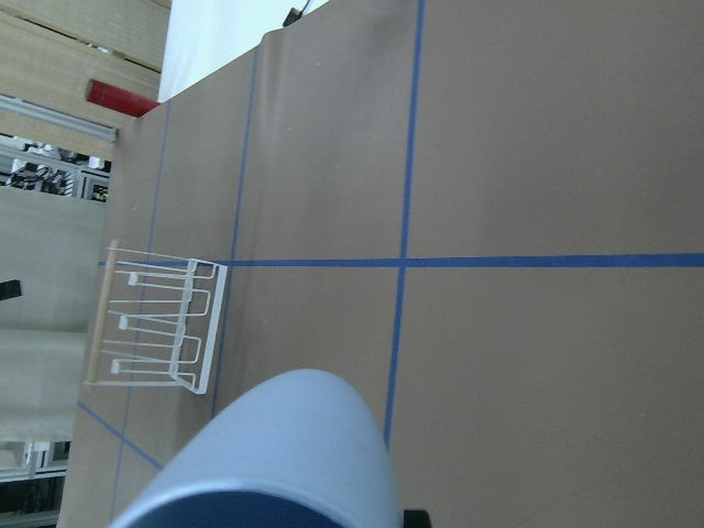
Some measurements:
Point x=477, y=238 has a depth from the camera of 50.4 centimetres.
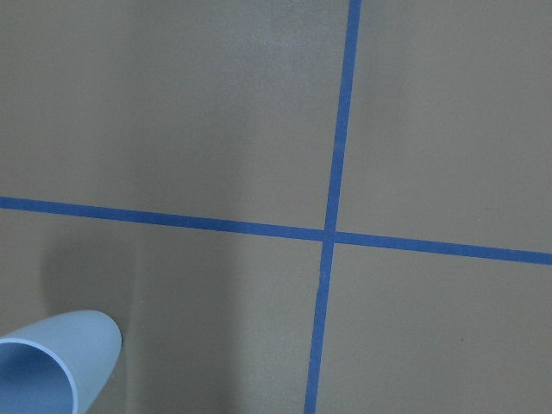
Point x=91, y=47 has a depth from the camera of 34.0 centimetres.
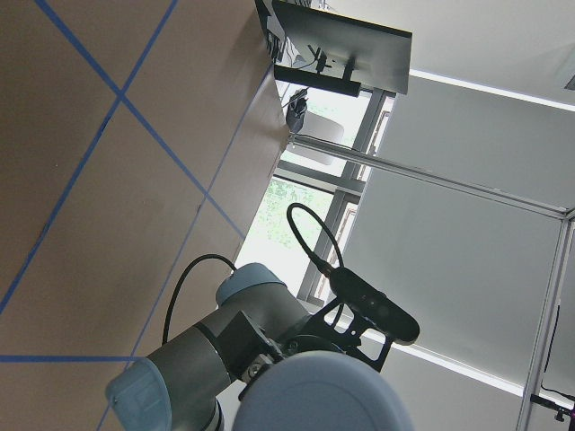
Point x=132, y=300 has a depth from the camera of 83.1 centimetres.
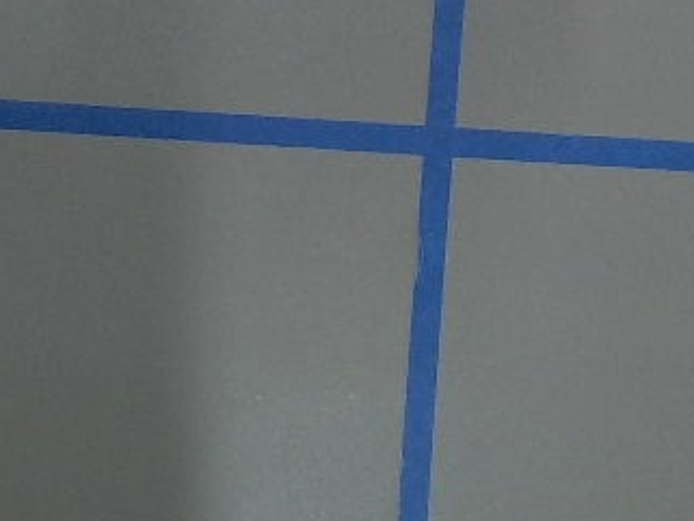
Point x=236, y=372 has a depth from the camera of 34.2 centimetres.
